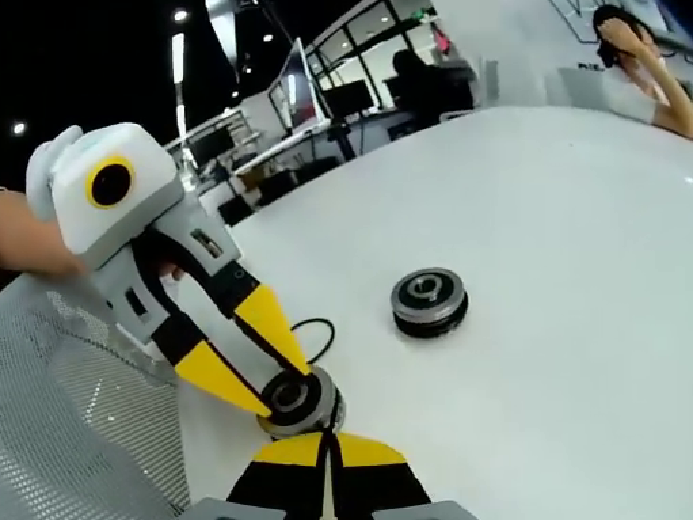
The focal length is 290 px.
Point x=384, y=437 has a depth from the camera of 11 centimetres.
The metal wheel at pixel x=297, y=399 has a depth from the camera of 12 centimetres.
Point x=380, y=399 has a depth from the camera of 12 centimetres.
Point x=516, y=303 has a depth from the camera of 14 centimetres.
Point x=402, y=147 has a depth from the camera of 62 centimetres.
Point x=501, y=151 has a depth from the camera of 39 centimetres.
